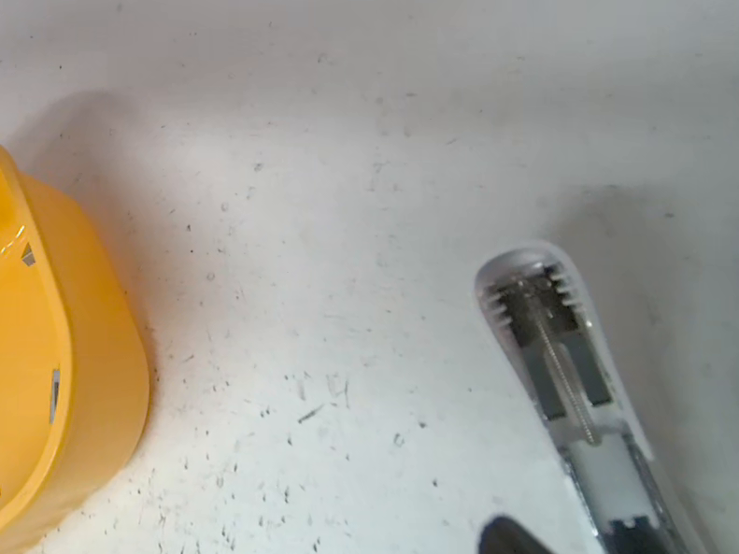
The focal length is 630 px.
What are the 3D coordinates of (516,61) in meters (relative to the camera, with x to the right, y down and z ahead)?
(0.047, -0.071, 0.238)

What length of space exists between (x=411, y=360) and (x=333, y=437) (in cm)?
3.8

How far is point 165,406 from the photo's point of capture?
0.262 m

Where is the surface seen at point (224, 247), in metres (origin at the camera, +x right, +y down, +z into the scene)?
(-0.061, -0.011, 0.265)

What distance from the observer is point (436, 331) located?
0.762ft

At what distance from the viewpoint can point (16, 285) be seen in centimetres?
29.8

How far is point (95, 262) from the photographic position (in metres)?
0.258

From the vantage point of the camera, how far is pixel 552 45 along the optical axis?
0.235 meters

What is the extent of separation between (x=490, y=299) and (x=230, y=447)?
0.116 metres

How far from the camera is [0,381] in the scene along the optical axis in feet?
0.958

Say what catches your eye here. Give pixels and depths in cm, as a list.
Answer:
- tray (106, 377): 22.1 cm

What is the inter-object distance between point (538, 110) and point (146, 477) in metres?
0.198

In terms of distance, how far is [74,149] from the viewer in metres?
0.304

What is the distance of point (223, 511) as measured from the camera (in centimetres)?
24.7

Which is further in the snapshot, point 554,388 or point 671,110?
point 671,110

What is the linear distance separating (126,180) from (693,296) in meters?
0.219

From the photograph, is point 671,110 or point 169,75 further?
point 169,75

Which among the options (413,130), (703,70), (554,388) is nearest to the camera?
(554,388)
